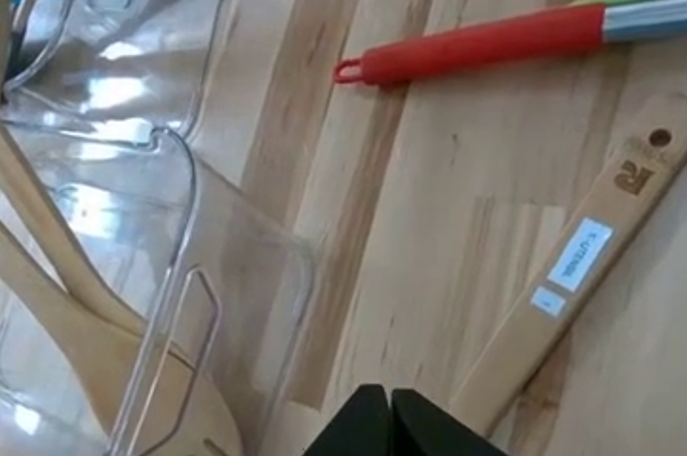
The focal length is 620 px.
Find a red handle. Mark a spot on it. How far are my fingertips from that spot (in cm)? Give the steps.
Where the fingertips would meet: pixel (381, 419), depth ≈ 11.0 cm
Red handle: pixel (554, 31), depth ≈ 25.9 cm
Ahead = object depth − fingertip depth = 25.9 − 11.0 = 14.9 cm
Right of the fingertips ≈ 8.8 cm
Down from the fingertips ≈ -13.8 cm
Distance = √(ahead² + right² + down²) = √(14.9² + 8.8² + (-13.8)²) = 22.1 cm
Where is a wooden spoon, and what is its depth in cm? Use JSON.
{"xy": [198, 455], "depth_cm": 30.1}
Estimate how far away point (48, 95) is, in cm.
45.7
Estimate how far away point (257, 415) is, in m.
0.31
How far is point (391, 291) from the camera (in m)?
0.29
